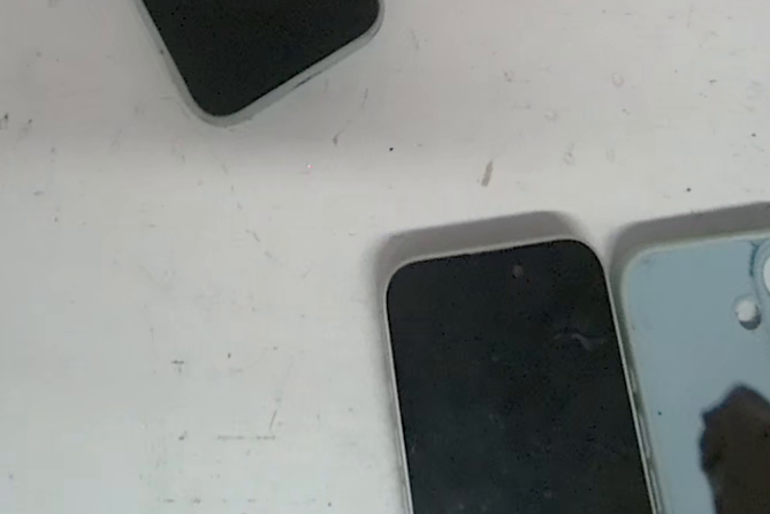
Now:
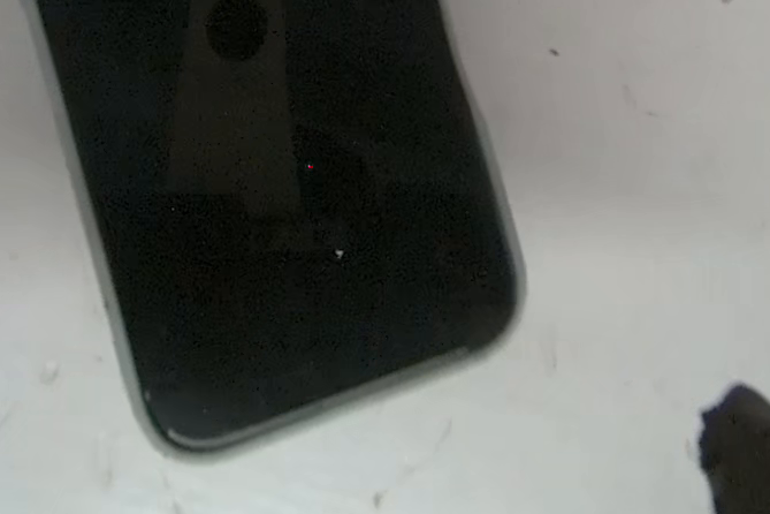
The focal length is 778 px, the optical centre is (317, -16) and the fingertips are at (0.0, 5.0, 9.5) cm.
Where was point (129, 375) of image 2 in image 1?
[182, 89]
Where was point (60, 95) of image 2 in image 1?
out of view
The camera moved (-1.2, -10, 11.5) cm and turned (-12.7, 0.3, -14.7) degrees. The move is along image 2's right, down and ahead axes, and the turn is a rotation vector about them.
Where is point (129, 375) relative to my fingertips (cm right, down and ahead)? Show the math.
Same point in image 1: (182, 89)
Lens distortion: small
Corrected for the turn = (182, 89) rotated by (12.7, -0.3, 14.7) degrees = (178, -121)
Parallax in y = -121 - 375 = -496 px
Pixels from centre = -121 - (-16) = -105 px
Depth = (focal length * move down - pixels from centre * move ahead) / parallax = (778 * (-10) - (-105) * 11.5) / (-496) = (-7780 - (-1207.5)) / (-496) = -6572.5 / (-496) = 13.3 cm
Right of the camera: about -3.2 cm
Down from the camera: about 6.2 cm
Offset = (right, down, depth) - fingertips = (-3.2, 6.2, 13.3) - (0.0, 5.0, 9.5) = (-3.2, 1.2, 3.8) cm
Between the fingers? no
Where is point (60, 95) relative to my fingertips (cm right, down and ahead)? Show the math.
Same point in image 1: out of view, so can't triangulate
Estimated depth: about 13.6 cm
Right of the camera = (x - centre x) * depth / focal length = (60 - 317) * 13.6 / 778 = -4.5 cm
Down from the camera = (y - centre y) * depth / focal length = (95 - (-16)) * 13.6 / 778 = 1.9 cm
Offset = (right, down, depth) - fingertips = (-4.5, 1.9, 13.6) - (0.0, 5.0, 9.5) = (-4.5, -3.1, 4.1) cm
Between the fingers? no
